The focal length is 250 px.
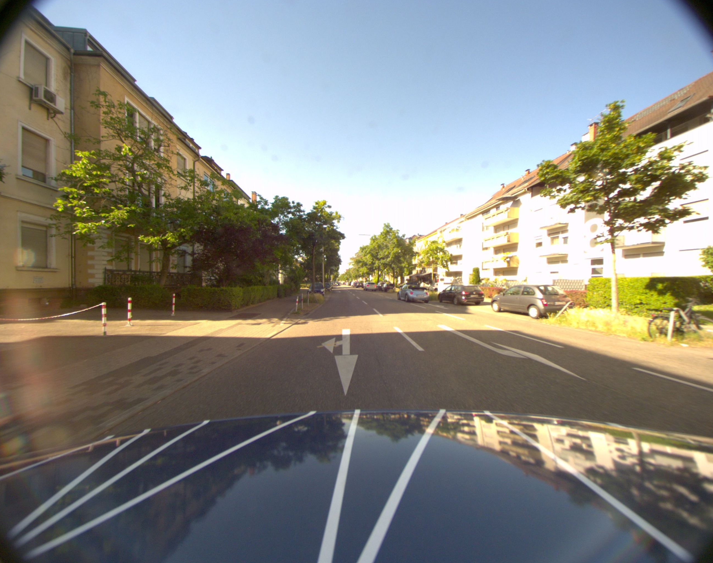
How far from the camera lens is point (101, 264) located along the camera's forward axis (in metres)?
12.2

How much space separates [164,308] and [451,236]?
131 feet

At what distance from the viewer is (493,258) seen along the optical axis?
30.5m

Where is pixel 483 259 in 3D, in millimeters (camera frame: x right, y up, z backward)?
(17812, 3134, -35156)

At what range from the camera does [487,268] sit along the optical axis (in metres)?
31.9

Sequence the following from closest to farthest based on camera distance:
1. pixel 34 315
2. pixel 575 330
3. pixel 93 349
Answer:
1. pixel 93 349
2. pixel 575 330
3. pixel 34 315

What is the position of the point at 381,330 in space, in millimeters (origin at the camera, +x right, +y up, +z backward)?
(859, -1699, -8764)

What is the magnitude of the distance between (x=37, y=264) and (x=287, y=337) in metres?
11.9

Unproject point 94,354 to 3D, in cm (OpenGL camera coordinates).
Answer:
(-608, -169, -585)

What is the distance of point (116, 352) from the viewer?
19.8 ft

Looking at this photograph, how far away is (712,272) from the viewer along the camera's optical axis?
1173 centimetres

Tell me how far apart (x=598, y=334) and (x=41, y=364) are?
1442cm

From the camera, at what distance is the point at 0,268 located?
9.43 m

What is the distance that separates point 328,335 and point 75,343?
6691 mm

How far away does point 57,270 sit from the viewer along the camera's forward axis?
11.4 m

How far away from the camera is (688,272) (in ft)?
48.4

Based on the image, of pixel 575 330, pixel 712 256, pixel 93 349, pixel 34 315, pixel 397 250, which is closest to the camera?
pixel 93 349

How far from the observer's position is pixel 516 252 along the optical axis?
29.0 meters

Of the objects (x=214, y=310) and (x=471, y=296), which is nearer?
(x=214, y=310)

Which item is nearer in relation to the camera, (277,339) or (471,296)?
(277,339)

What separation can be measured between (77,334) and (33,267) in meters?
6.23

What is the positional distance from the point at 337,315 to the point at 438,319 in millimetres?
4921
